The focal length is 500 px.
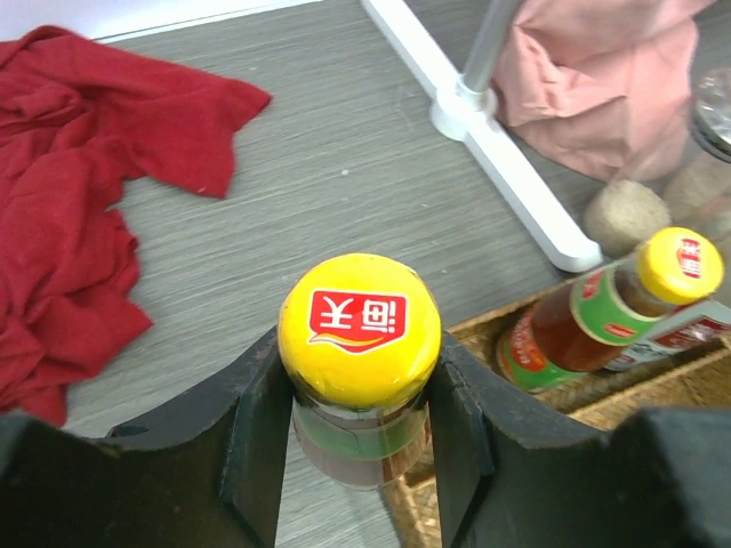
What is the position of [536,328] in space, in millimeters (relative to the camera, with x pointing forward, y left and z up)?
(301, -104, -33)

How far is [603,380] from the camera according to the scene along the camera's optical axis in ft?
1.247

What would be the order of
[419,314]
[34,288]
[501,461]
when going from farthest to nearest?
[34,288] > [419,314] > [501,461]

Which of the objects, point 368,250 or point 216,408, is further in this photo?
point 368,250

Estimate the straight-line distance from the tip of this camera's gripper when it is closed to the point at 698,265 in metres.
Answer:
0.156

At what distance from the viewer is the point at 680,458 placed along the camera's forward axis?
0.113 ft

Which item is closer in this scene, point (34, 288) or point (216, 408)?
point (216, 408)

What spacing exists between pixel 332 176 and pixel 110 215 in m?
0.182

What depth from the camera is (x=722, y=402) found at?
35.4 centimetres

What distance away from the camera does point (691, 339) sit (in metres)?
0.281

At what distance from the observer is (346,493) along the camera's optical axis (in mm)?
335

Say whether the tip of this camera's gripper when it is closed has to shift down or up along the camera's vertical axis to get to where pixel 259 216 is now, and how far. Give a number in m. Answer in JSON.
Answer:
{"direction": "up", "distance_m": 0.067}

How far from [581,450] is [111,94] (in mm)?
475

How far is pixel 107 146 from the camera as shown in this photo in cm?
39.7

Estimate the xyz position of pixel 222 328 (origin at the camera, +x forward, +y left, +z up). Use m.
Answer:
(0.373, 0.108, -0.041)

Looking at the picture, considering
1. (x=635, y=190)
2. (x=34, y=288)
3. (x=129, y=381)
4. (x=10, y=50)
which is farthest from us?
(x=10, y=50)

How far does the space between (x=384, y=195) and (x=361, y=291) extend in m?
0.327

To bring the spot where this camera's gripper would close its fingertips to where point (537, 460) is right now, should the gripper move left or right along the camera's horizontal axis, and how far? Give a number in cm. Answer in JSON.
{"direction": "right", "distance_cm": 2.1}

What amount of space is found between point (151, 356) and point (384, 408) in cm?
29.9

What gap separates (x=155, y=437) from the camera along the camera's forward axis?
0.065 meters

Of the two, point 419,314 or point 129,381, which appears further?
point 129,381

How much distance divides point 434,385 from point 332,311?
0.035 metres

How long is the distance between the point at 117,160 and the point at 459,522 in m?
0.401

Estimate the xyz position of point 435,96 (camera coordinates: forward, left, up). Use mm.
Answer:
(466, -66, 167)

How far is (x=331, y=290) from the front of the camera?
11.3 centimetres

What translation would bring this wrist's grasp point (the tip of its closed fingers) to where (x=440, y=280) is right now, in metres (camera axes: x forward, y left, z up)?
(0.255, -0.063, 0.014)

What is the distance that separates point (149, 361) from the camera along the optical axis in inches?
14.11
